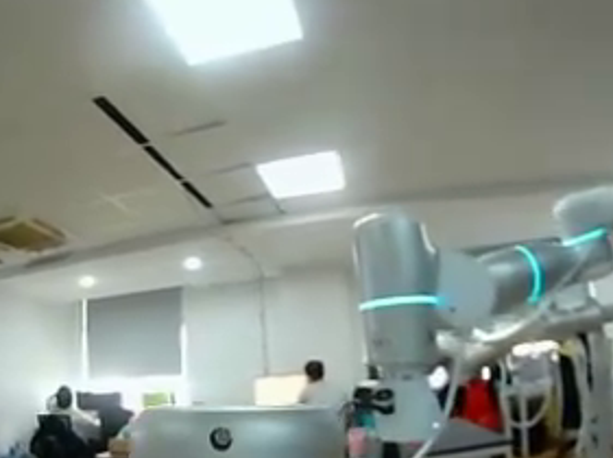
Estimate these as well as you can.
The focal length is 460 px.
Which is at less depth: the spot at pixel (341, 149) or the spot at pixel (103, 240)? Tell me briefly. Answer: the spot at pixel (341, 149)
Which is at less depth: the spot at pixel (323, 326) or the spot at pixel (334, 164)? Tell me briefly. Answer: the spot at pixel (334, 164)
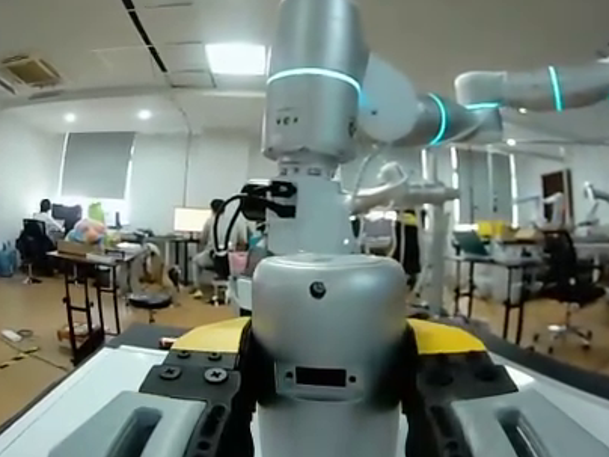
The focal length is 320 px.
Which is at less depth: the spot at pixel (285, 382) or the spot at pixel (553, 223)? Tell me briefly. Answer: the spot at pixel (285, 382)
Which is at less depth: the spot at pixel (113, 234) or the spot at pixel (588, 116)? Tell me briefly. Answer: the spot at pixel (113, 234)
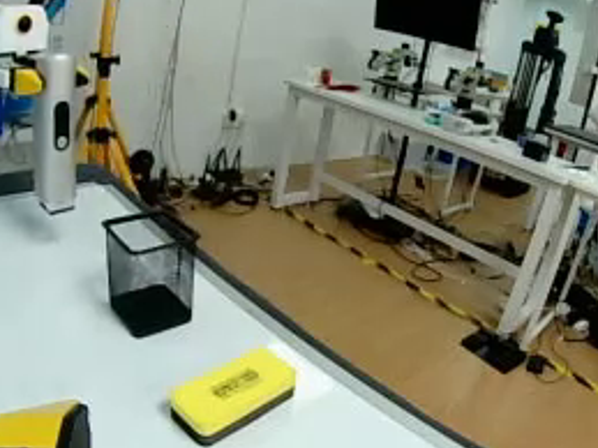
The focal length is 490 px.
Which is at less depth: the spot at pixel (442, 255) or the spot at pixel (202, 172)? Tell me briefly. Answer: the spot at pixel (442, 255)
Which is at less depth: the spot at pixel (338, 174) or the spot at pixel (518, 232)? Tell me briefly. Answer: the spot at pixel (518, 232)
